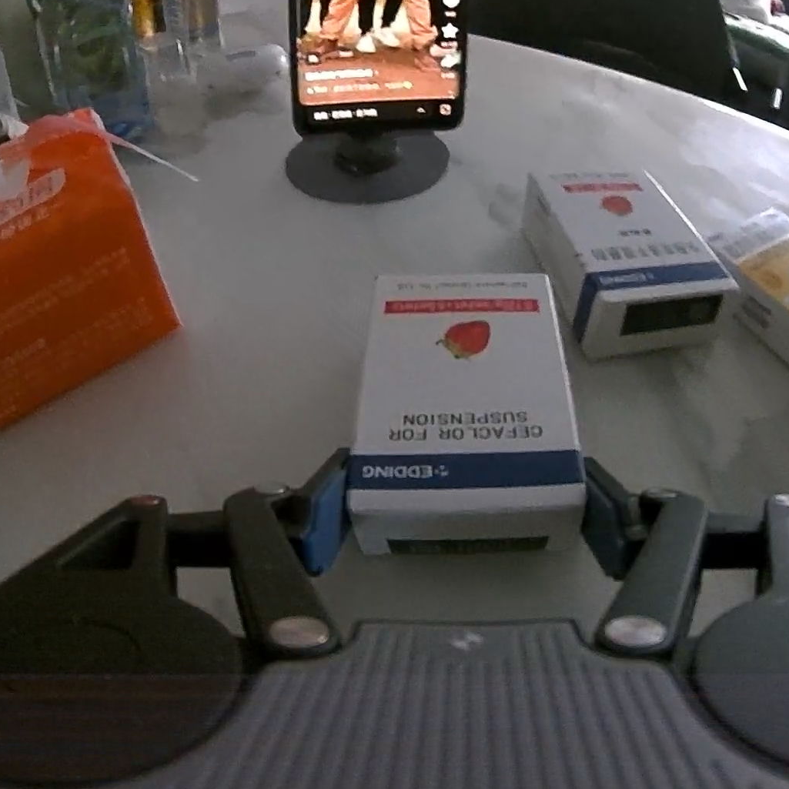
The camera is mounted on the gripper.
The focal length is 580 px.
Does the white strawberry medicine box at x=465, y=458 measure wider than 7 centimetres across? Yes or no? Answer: no
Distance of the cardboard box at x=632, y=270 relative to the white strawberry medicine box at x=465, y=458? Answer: Around 10 centimetres.
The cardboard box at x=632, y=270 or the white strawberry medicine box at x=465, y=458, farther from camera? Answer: The cardboard box, by depth.
